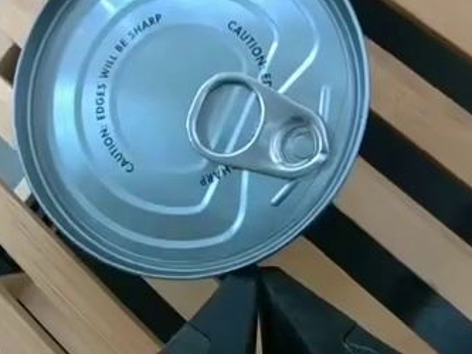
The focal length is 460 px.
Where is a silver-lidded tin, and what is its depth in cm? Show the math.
Pixel: (187, 167)
Endpoints: (16, 112), (366, 112)
Apparent size = 366 - 16 = 350 px
True size ≈ 9.0 cm
Depth = focal length · true size / apparent size = 460 · 9.0 / 350 = 11.8 cm
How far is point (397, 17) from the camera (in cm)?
13.0
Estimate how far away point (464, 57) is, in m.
0.12
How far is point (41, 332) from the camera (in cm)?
15.0
